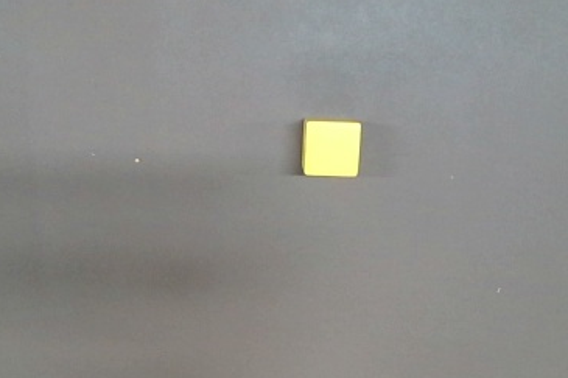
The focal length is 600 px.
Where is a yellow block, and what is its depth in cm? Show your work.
Position in the image: (332, 142)
Edge pixels: (304, 148), (360, 148)
Size in the image = 360 − 304 = 56 px
Physical size ≈ 5.1 cm
Depth = focal length × physical size ÷ size in the image = 600 × 5.1 ÷ 56 = 54.6 cm
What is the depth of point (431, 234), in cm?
60.7
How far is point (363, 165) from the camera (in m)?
0.596
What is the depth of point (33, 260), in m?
0.636
